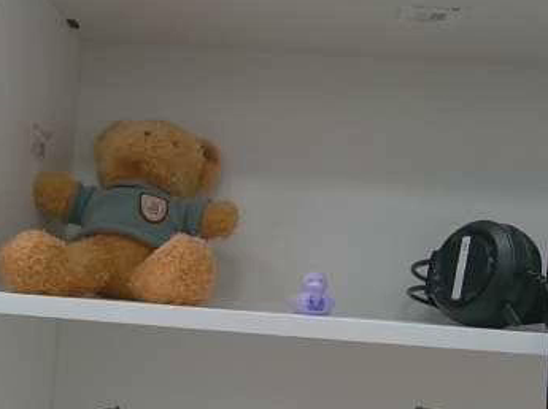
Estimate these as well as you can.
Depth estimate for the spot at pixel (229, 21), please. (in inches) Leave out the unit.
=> 28.7
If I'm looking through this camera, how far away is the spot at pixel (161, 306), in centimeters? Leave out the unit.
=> 52.0
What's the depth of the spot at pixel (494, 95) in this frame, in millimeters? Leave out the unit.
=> 786
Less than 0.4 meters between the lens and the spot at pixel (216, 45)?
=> no
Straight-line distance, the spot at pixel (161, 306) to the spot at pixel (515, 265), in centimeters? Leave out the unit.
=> 30.4
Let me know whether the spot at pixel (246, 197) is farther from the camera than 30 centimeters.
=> yes
